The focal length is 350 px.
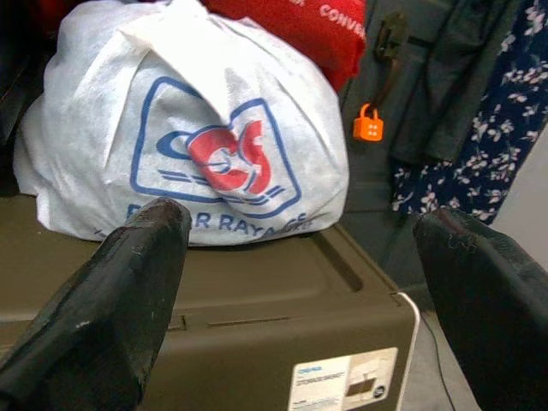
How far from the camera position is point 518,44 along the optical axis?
843 mm

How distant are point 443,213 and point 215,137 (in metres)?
0.230

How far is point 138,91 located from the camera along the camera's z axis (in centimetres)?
27.6

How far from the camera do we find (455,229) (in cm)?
8.3

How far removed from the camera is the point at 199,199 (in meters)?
0.305

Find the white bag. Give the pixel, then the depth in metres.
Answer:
[184, 128], 0.291 metres

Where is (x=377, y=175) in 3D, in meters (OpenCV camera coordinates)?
(0.268, -0.066, 0.911)

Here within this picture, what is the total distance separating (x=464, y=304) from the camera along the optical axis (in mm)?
77

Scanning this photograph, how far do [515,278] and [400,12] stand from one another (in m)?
0.785

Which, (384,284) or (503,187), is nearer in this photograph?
(384,284)

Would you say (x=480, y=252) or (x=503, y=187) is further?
(x=503, y=187)

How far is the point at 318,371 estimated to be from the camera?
276mm

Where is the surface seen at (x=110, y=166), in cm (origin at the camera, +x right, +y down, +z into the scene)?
(-12.8, -2.6, 27.2)

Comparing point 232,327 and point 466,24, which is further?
point 466,24

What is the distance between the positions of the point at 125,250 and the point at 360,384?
0.292 meters

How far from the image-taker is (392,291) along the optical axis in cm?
32.6

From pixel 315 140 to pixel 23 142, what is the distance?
28.0 centimetres

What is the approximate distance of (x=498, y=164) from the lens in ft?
3.198
